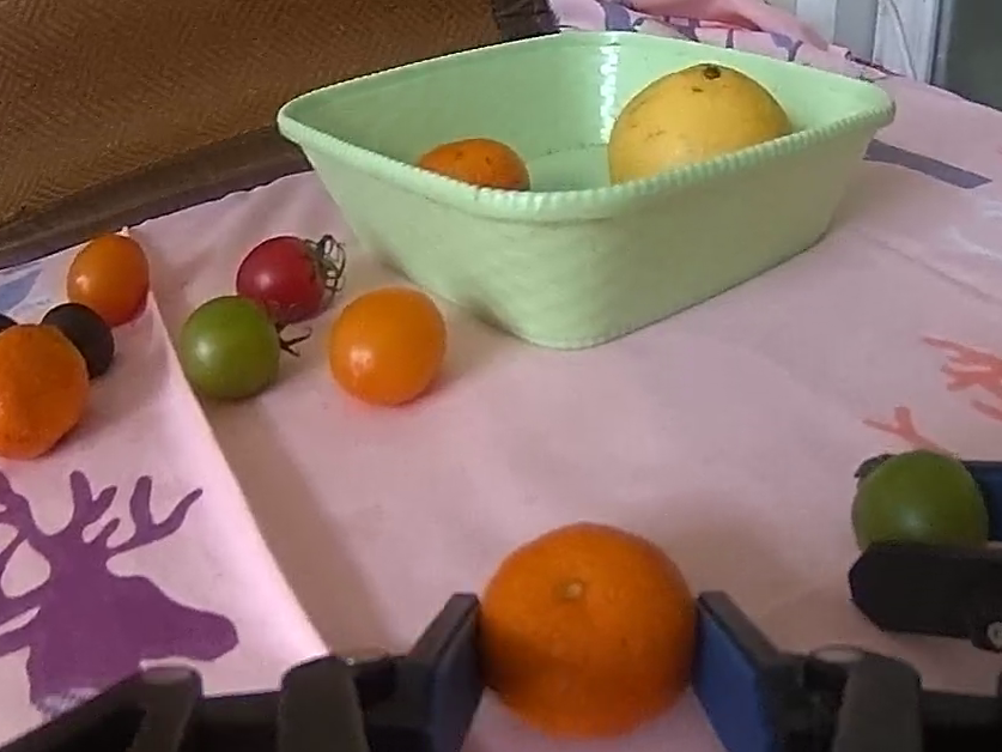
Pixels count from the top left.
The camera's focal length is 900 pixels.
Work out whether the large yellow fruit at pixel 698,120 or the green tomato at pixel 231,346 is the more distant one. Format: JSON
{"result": "large yellow fruit"}
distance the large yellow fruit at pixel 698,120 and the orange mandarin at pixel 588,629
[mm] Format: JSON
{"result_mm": 184}
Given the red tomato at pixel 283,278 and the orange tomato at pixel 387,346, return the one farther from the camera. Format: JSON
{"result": "red tomato"}
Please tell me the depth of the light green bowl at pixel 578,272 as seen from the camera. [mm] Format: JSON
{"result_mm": 228}
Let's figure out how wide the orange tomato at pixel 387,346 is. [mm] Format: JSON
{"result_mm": 32}
